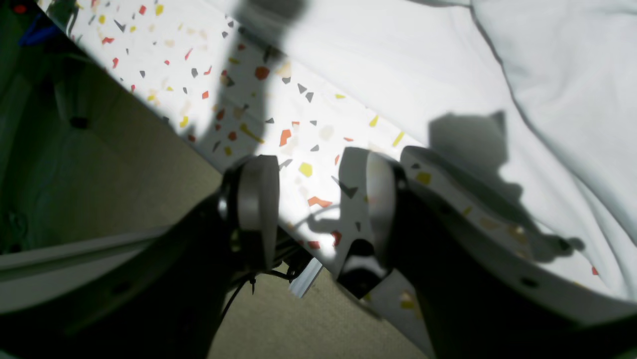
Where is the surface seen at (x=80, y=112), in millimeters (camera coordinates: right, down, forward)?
(-1432, -404, 1615)

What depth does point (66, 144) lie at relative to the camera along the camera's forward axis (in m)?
1.650

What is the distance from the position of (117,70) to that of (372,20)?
0.287m

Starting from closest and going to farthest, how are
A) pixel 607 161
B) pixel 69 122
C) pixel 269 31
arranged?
pixel 607 161, pixel 269 31, pixel 69 122

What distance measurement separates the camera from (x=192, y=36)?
0.276m

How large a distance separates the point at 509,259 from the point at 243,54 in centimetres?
26.5

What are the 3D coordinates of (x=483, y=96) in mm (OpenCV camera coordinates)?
(116, -59, 193)

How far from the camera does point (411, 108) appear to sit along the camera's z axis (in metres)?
0.207

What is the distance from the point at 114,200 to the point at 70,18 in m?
1.482

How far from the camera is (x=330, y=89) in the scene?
228mm

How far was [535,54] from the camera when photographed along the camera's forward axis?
0.180 meters

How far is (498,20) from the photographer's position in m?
0.184

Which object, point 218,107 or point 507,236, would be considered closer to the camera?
point 507,236

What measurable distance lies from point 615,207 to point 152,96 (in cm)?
39.8

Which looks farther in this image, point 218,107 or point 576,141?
point 218,107

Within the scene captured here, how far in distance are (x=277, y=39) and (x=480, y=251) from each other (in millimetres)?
239

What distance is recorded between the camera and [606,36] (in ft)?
0.564

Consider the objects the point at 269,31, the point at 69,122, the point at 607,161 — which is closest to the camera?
the point at 607,161

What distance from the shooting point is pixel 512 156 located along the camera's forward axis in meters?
0.188

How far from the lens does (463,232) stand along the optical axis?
0.227ft

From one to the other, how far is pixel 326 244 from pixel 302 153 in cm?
7.9

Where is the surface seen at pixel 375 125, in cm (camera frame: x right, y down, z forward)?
(4.4, -4.3, 21.6)

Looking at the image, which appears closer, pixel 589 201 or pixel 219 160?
pixel 589 201
